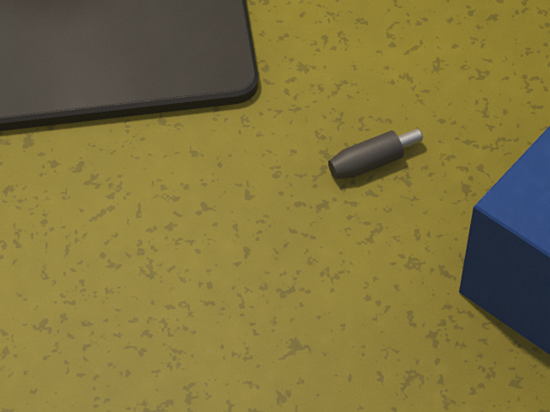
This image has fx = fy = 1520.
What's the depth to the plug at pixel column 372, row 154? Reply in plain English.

The range from the camera to the plug at pixel column 372, row 154 is 59.7 centimetres.

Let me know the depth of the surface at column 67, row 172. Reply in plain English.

The estimated depth of the surface at column 67, row 172 from the camera is 60.7 centimetres.

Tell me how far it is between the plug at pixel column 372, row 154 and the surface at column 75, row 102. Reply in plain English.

Straight-line distance, the plug at pixel column 372, row 154 to the surface at column 75, row 102: 12.3 centimetres.

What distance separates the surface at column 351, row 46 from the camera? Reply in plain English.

The depth of the surface at column 351, row 46 is 64.2 centimetres.

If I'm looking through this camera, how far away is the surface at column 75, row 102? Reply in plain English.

Judging by eye, the surface at column 75, row 102 is 61.6 centimetres from the camera.

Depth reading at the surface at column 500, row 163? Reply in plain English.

From the lens, the surface at column 500, row 163 is about 60.7 centimetres away.

